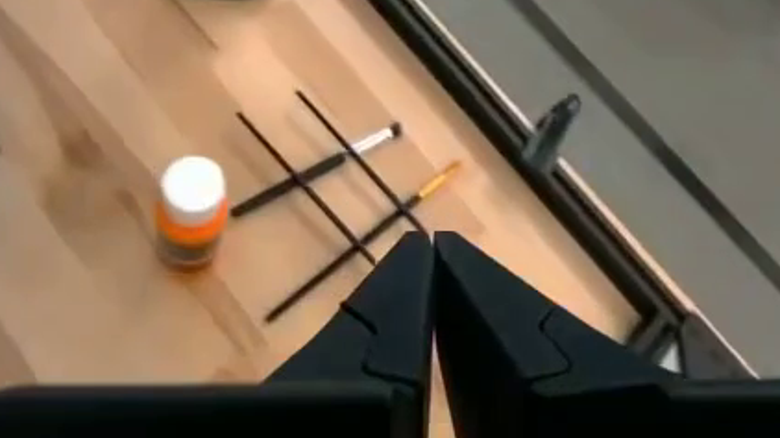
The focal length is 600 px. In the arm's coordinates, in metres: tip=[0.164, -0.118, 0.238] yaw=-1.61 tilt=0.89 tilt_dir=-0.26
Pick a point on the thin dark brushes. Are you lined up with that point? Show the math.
Thin dark brushes: pixel (316, 200)
Where the gripper would land if it went straight down: (284, 410)
Offset right in the image ~ 0.010 m
Offset up in the image ~ 0.122 m
Image right, in the arm's axes = (cos(yaw), sin(yaw)) = (cos(-1.61), sin(-1.61)) = (-0.039, -0.999)
Image up, in the arm's axes = (-sin(yaw), cos(yaw)) = (0.999, -0.039)
Move = offset right * image right + offset up * image up = 0.010 * (-0.039, -0.999) + 0.122 * (0.999, -0.039) = (0.121, -0.015) m
Target = tip + move = (0.164, -0.118) + (0.121, -0.015) = (0.285, -0.133) m
Length of the move = sqrt(0.121**2 + (-0.015)**2) = 0.122 m
Lined up (within 0.02 m)? 0.122 >= 0.02, so no
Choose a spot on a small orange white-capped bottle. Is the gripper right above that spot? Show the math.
Small orange white-capped bottle: pixel (193, 209)
Where the gripper would land if it went straight down: (284, 410)
Offset right in the image ~ -0.056 m
Offset up in the image ~ 0.069 m
Image right, in the arm's axes = (cos(yaw), sin(yaw)) = (cos(-1.61), sin(-1.61)) = (-0.039, -0.999)
Image up, in the arm's axes = (-sin(yaw), cos(yaw)) = (0.999, -0.039)
Move = offset right * image right + offset up * image up = -0.056 * (-0.039, -0.999) + 0.069 * (0.999, -0.039) = (0.071, 0.053) m
Target = tip + move = (0.164, -0.118) + (0.071, 0.053) = (0.235, -0.065) m
Length of the move = sqrt(0.071**2 + 0.053**2) = 0.089 m
Lined up (within 0.02 m)? 0.089 >= 0.02, so no
